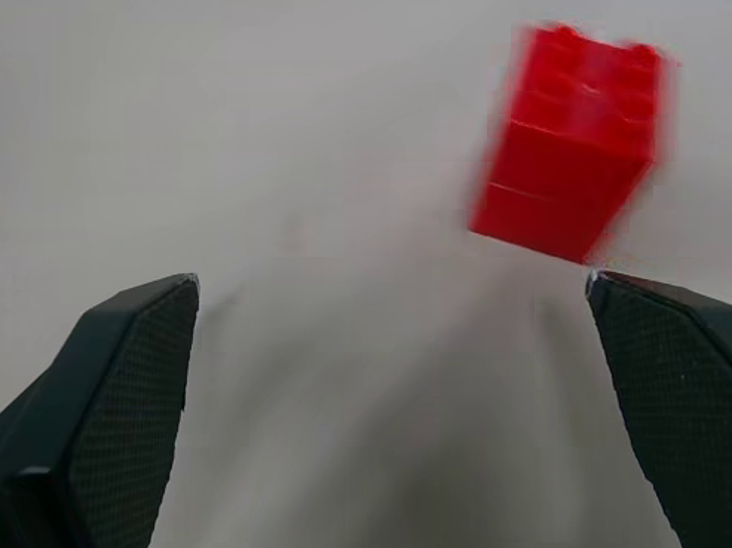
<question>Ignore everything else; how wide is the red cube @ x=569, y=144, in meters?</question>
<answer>0.027 meters.</answer>
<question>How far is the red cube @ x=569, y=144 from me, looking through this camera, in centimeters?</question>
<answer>10.9 centimeters.</answer>
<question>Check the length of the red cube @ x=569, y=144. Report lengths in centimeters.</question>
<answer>4.6 centimeters.</answer>
